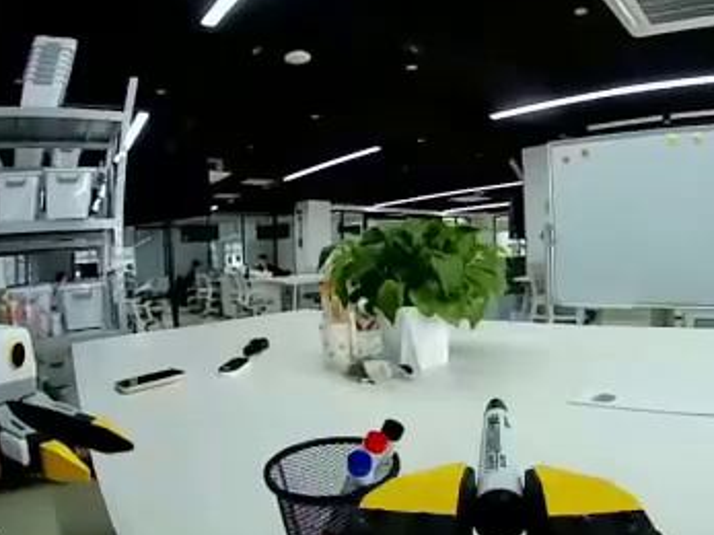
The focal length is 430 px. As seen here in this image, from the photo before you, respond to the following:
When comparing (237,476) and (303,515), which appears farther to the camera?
(237,476)

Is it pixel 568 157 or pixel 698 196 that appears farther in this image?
pixel 568 157

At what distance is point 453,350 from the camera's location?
977 mm

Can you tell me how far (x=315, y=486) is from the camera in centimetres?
28.3

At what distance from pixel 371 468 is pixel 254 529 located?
0.638 feet

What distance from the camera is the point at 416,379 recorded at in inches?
30.41

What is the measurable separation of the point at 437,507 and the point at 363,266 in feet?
2.48

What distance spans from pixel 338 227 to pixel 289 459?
5.79 m

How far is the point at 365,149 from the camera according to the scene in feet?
18.28

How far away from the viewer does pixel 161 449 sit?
51.2 centimetres

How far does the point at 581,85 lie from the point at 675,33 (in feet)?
4.04

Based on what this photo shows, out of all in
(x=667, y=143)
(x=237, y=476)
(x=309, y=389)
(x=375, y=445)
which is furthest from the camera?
(x=667, y=143)

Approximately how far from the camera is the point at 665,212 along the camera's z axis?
109.8cm

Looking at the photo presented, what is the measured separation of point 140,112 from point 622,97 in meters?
5.18

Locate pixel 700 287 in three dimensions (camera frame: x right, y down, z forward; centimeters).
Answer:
(103.4, 6.0, 101.9)

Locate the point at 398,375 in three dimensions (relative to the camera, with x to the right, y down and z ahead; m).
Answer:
(0.074, 0.205, 0.809)

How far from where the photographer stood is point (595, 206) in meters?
1.29

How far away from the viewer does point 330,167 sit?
19.351 ft

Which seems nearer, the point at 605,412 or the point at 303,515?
the point at 303,515

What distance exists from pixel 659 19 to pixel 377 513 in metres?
3.06

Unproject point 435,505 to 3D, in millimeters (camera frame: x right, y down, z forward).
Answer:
(14, 52, 83)

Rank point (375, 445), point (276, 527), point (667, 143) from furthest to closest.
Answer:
point (667, 143) > point (276, 527) > point (375, 445)

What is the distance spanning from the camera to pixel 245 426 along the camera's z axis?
1.952 ft
